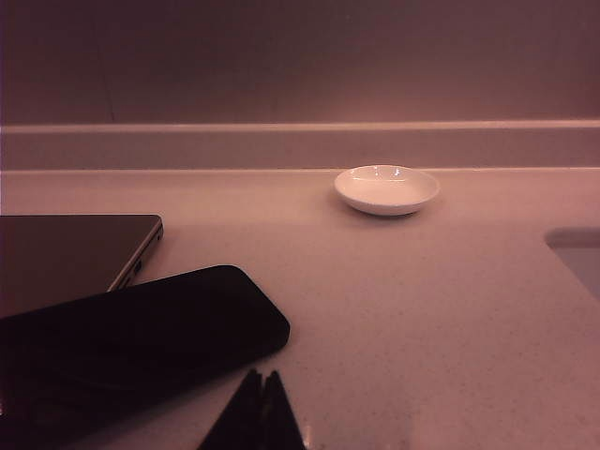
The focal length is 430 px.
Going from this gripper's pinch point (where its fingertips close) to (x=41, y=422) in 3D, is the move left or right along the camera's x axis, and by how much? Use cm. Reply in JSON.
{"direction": "left", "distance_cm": 10.8}

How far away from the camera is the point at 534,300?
11.38 inches

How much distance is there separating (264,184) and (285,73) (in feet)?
0.416

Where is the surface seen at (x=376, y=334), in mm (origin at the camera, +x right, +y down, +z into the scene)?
(44, 68, 261)

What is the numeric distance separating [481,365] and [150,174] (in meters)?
0.414

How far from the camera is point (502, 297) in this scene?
29.3 cm

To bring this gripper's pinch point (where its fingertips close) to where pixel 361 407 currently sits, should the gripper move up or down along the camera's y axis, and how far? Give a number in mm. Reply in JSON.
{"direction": "down", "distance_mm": 55}

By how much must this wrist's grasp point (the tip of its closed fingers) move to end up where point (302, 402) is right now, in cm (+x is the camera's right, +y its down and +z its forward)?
(0.7, 5.4, 12.1)

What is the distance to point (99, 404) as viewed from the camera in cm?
20.0

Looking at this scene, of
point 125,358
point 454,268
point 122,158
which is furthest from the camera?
point 122,158

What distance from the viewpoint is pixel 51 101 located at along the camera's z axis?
1.647ft

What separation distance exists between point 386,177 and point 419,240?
116 mm

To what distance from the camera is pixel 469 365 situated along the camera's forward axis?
9.39 inches

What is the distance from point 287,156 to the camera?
1.665 ft

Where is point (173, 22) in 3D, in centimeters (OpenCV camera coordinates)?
(-14.1, -21.5, 45.8)

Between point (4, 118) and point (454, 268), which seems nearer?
point (454, 268)

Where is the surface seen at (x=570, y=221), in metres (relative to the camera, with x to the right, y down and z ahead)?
(0.241, -0.002, 0.389)

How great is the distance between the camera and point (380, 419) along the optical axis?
0.208 metres

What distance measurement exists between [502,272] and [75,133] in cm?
47.9

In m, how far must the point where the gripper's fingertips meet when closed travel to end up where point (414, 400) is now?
0.147

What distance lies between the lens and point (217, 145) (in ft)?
1.659

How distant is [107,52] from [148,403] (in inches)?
16.11

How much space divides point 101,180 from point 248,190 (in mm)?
177

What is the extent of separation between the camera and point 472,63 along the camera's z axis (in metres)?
0.471

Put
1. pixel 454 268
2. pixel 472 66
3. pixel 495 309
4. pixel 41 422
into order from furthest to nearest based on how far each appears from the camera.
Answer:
pixel 472 66, pixel 454 268, pixel 495 309, pixel 41 422

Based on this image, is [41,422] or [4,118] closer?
[41,422]

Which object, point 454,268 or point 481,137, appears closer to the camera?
point 454,268
